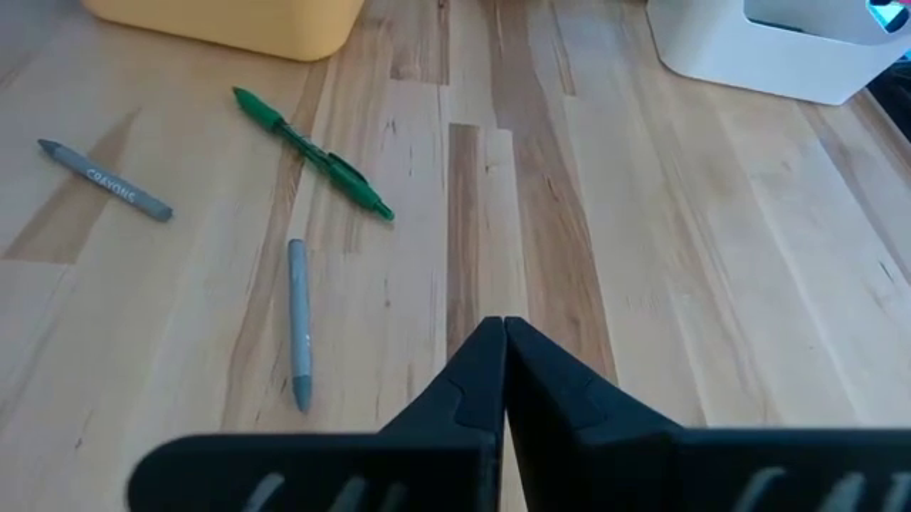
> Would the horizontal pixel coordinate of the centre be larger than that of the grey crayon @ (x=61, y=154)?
yes
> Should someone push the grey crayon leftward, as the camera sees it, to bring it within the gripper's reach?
no
